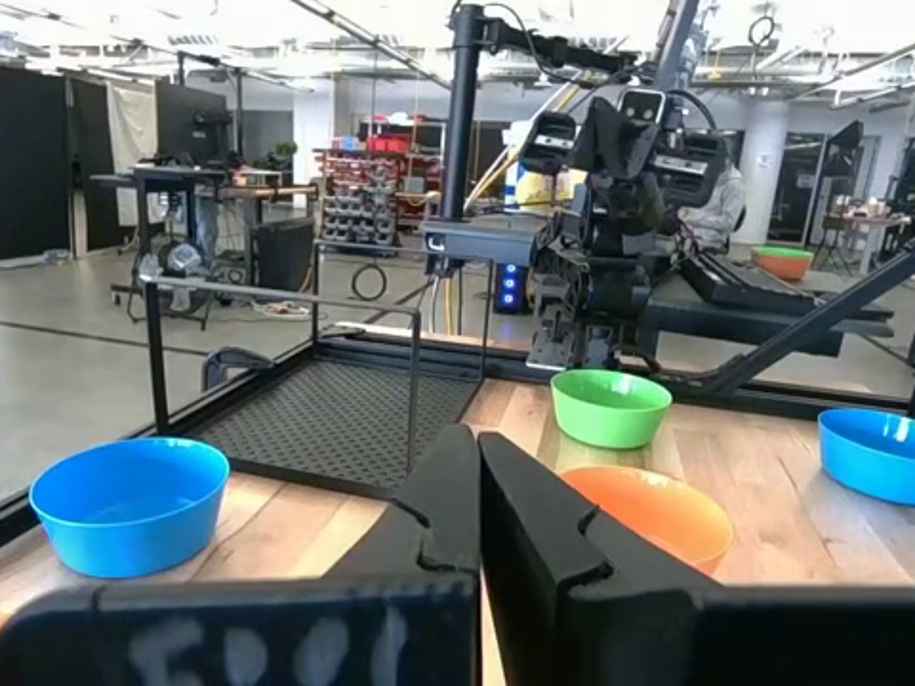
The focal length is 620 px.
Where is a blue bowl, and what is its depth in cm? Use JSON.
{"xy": [126, 498], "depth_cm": 41.7}
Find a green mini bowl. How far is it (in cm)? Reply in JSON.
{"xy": [622, 418], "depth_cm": 47.5}
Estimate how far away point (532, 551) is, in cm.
7.0
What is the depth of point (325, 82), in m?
3.346
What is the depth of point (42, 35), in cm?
364.2
